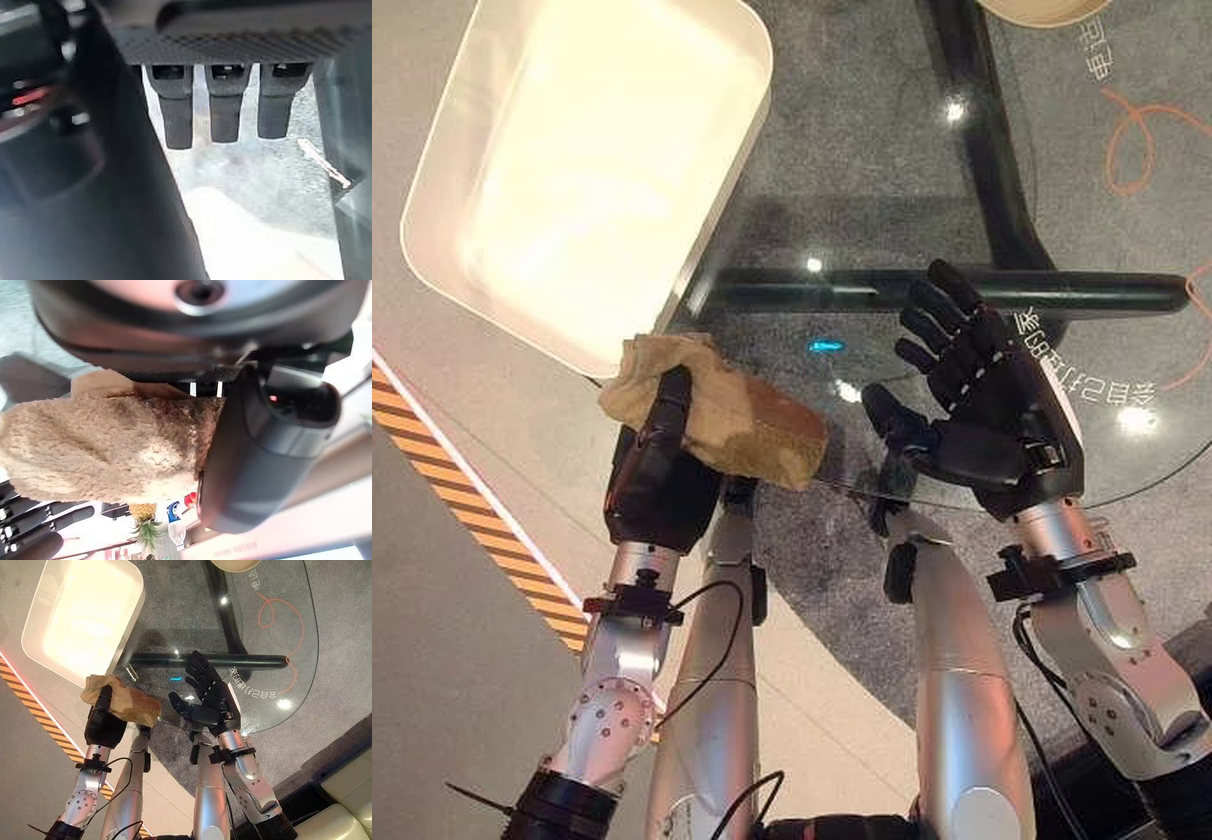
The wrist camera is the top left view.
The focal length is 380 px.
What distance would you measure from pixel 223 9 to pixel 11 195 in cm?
4.0

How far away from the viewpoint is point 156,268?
0.234 feet

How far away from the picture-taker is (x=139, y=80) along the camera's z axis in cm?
11.7

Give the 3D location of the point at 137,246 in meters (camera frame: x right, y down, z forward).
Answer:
(-0.009, 0.019, 0.068)

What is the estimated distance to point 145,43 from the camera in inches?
2.92

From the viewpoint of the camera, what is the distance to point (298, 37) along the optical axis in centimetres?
6.6

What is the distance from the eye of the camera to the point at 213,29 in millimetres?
63

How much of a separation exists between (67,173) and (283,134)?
0.296ft

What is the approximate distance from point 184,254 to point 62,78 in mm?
40

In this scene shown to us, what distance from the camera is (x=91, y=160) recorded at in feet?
0.197

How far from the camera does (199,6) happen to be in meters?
0.056

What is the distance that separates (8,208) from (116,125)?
0.066 feet

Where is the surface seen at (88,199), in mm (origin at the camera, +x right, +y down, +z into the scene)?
(-16, 10, 61)

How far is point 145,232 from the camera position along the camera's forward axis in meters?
0.068

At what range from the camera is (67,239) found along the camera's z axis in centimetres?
6.2

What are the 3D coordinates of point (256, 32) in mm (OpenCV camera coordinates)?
(12, -18, 65)

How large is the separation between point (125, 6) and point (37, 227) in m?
0.036

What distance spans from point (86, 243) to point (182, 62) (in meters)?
0.044
